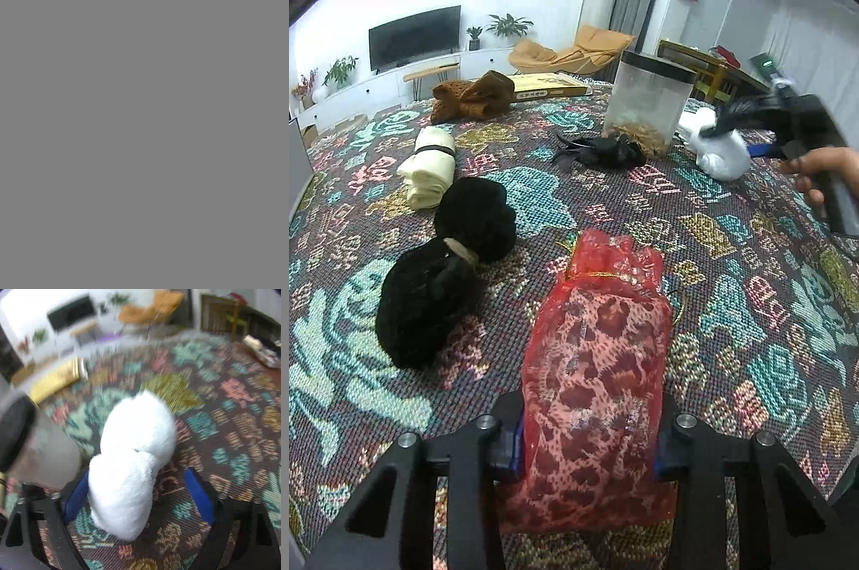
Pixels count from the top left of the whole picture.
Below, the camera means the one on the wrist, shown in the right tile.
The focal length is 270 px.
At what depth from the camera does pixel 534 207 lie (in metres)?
0.195

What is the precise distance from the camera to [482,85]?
24.5 cm

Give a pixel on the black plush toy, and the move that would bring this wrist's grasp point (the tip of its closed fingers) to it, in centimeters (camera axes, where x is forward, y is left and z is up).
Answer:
[439, 281], offset (-1.1, 6.8, 4.5)

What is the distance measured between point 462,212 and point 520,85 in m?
0.354

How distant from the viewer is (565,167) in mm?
232

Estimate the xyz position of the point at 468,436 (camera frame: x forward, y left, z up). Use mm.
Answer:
(70, 34, -46)

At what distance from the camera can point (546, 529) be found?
5.8 centimetres

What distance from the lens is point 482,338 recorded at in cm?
13.4

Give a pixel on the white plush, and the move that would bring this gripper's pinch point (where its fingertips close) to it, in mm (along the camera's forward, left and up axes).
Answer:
(719, 140), offset (113, -156, 209)

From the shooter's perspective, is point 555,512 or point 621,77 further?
point 621,77

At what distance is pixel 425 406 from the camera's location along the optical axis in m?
0.108

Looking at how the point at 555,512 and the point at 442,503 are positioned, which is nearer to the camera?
the point at 555,512

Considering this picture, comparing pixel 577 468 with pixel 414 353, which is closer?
pixel 577 468

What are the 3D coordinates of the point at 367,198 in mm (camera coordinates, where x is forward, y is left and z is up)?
(188, 192, 84)

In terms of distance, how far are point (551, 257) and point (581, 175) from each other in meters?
0.100

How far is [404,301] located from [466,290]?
0.034m

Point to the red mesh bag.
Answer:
[596,376]

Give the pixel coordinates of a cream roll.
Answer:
(430,168)

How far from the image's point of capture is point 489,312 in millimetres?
143

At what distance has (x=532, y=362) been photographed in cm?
9.5

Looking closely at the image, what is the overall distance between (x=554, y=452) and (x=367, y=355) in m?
0.121
